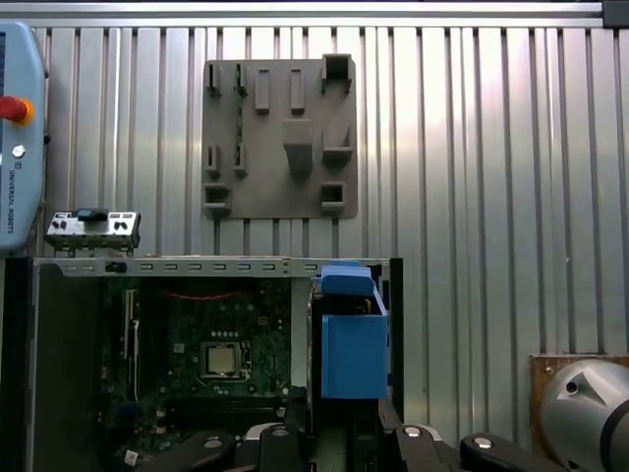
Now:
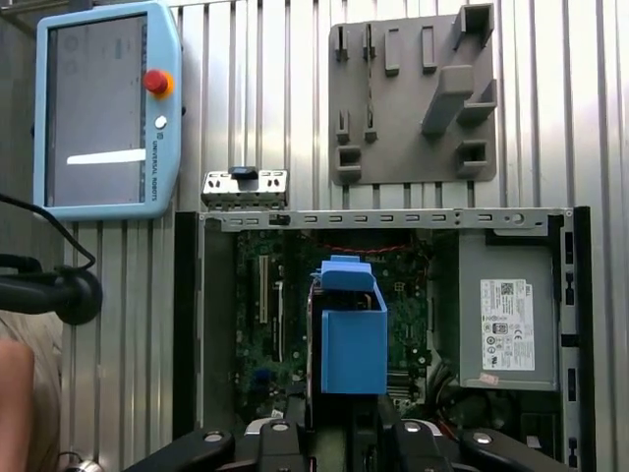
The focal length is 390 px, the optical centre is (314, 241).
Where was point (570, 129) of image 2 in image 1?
[424, 172]
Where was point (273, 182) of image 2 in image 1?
[121, 224]
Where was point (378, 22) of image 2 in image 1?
[251, 61]
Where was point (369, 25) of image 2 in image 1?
[238, 65]
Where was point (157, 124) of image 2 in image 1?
[15, 153]
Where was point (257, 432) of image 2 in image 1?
on the gripper
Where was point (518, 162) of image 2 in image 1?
[378, 200]
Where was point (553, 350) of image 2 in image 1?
hidden
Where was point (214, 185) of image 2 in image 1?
[59, 226]
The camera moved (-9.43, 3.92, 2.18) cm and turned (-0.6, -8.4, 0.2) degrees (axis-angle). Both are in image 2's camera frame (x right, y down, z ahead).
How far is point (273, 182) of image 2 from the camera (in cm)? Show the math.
Same point in image 1: (121, 224)
Lens distortion: small
Without the rotation = (121, 224) rotated by (0.6, 8.4, -0.2) degrees = (188, 222)
Disparity in x = 188 - 273 = -85 px
Pixels from centre = 188 - 314 = -126 px
Depth = (focal length * move right - pixels from centre * move ahead) / disparity = (390 * (-9.43) - (-126) * 2.18) / (-85) = (-3677.7 - (-274.68)) / (-85) = -3403.02 / (-85) = 40.0 cm
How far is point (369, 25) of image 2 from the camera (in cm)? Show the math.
Same point in image 1: (238, 65)
Lens distortion: small
Without the rotation = (238, 65) rotated by (0.6, 8.4, -0.2) degrees = (295, 63)
Disparity in x = 295 - 369 = -74 px
Pixels from centre = 295 - 314 = -19 px
Depth = (focal length * move right - pixels from centre * move ahead) / disparity = (390 * (-9.43) - (-19) * 2.18) / (-74) = (-3677.7 - (-41.42)) / (-74) = -3636.28 / (-74) = 49.1 cm
